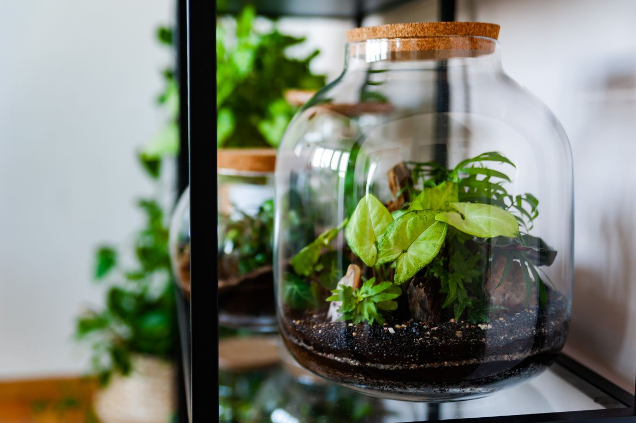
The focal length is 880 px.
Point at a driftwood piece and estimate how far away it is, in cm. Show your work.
Pixel: (344, 282)
Endpoints: (330, 320), (356, 264)
Size in the image = sqrt((356 - 330)^2 + (320 - 264)^2) = 62 px
True size: about 4.8 cm
Distance from the camera = focal length * true size / size in the image = 880 * 4.8 / 62 = 68.1 cm
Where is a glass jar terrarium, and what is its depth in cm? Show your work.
Pixel: (424, 220)
Endpoints: (422, 25), (426, 398)
Size in the image = sqrt((426 - 422)^2 + (398 - 25)^2) = 373 px
True size: about 29.7 cm
Distance from the camera = focal length * true size / size in the image = 880 * 29.7 / 373 = 70.1 cm
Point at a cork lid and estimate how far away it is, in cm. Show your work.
Pixel: (424, 29)
Endpoints: (346, 32), (498, 28)
Size in the image = sqrt((498 - 346)^2 + (32 - 28)^2) = 152 px
True size: about 11.9 cm
Distance from the camera = focal length * true size / size in the image = 880 * 11.9 / 152 = 68.9 cm
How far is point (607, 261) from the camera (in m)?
0.77
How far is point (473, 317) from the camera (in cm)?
65.6
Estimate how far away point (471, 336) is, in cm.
65.3
